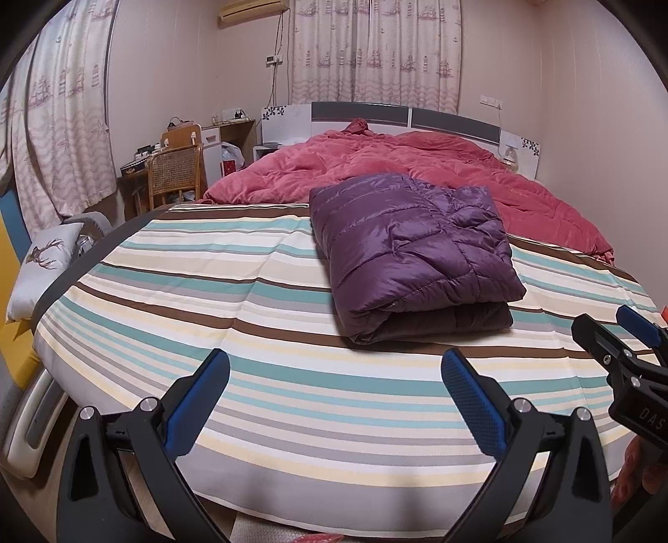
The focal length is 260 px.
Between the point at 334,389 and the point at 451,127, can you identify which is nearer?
the point at 334,389

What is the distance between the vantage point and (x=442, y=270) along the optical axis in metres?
0.270

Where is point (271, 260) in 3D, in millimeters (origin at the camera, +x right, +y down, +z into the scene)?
(-101, -33, 424)

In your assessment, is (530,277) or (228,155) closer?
(530,277)

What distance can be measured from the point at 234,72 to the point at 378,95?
1.573 m

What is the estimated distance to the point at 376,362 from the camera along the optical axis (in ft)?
0.879

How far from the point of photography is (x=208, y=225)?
1.779 feet

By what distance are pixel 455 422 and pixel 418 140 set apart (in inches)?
81.48

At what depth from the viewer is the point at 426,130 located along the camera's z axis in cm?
196.2

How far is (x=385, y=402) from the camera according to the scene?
8.98 inches

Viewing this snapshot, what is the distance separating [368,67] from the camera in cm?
173.1

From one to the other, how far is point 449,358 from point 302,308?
25.1cm

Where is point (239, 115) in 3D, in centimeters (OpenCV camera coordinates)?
(-96.9, -173.2, 217.6)

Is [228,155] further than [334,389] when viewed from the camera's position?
Yes

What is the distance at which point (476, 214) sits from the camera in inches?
12.73

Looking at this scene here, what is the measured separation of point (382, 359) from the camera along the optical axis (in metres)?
0.270

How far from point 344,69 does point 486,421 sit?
2629 mm

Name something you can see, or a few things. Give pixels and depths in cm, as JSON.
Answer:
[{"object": "striped sheet", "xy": [234, 292], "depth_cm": 35.9}, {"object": "purple jacket", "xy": [413, 255], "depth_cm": 28.8}]
